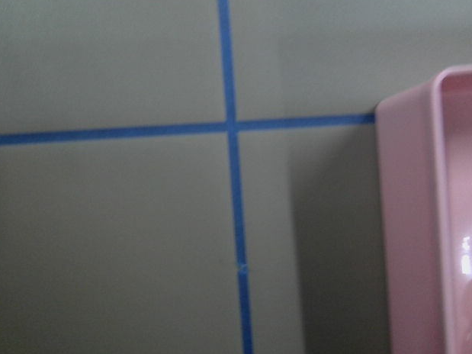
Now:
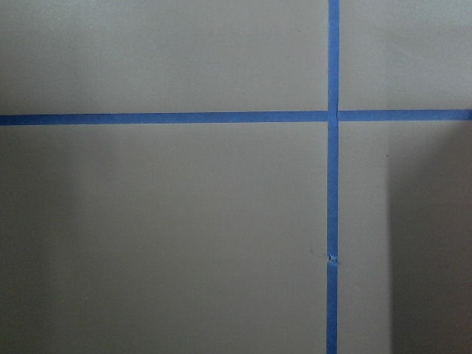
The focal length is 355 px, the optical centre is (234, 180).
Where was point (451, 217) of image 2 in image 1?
[349, 217]
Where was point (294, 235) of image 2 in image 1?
[203, 248]
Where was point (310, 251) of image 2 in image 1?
[220, 262]
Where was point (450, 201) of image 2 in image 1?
[348, 202]
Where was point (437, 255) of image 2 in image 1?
[339, 254]
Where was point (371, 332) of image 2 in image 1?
[284, 333]
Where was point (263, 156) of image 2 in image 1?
[164, 171]
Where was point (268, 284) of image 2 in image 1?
[180, 299]
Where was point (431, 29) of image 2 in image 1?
[321, 35]
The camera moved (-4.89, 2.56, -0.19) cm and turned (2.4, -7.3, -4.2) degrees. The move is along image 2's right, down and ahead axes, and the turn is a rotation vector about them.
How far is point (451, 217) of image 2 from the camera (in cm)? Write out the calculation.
Match in image 1: (349, 217)
Lens distortion: small
With the camera's turn undone = (349, 217) rotated by (-2.4, 7.3, 4.2) degrees = (398, 245)
Shift in x = 398 - 451 = -53 px
Pixels from centre = 398 - 234 = 164 px
Depth = (focal length * move right - pixels from centre * move ahead) / shift = (355 * (-4.89) - 164 * (-0.19)) / (-53) = (-1735.95 - (-31.16)) / (-53) = -1704.79 / (-53) = 32.2 cm
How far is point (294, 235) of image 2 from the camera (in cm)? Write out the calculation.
Match in image 1: (203, 248)
Lens distortion: small
With the camera's turn undone = (203, 248) rotated by (-2.4, 7.3, 4.2) degrees = (243, 262)
Shift in x = 243 - 294 = -51 px
Pixels from centre = 243 - 234 = 9 px
Depth = (focal length * move right - pixels from centre * move ahead) / shift = (355 * (-4.89) - 9 * (-0.19)) / (-51) = (-1735.95 - (-1.71)) / (-51) = -1734.24 / (-51) = 34.0 cm
